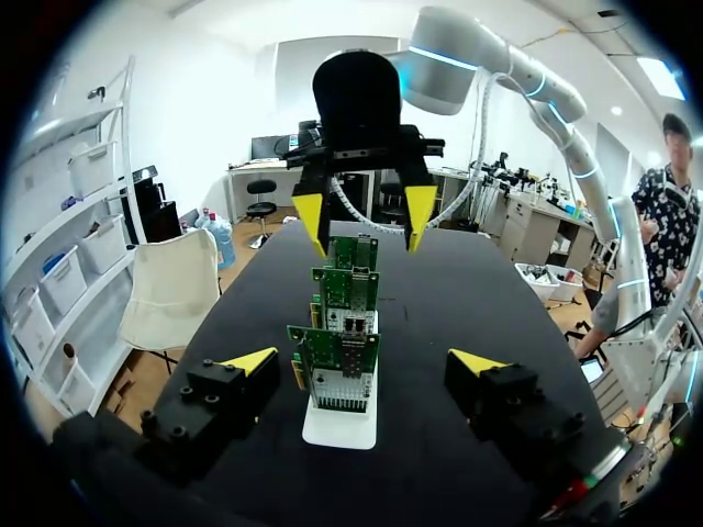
- Report the depth value at the network port at 354,354.
- Somewhere near 14.9 centimetres.
- Report the depth value at the spot at 422,399.
- Somewhere near 25.1 centimetres.
- Report the depth value at the spot at 321,208.
- Somewhere near 16.5 centimetres.
- Report the depth value at the spot at 185,262.
- Somewhere near 87.1 centimetres.
- Report the depth value at the spot at 238,266.
- Somewhere near 186.9 centimetres.
- Report the depth value at the spot at 408,208.
- Somewhere near 15.8 centimetres.
- What's the as-the-crow-flies distance from the network port at 354,354 to the spot at 308,210?
- Looks like 10.8 centimetres.
- Depth reading at the spot at 245,154?
- Approximately 261.5 centimetres.
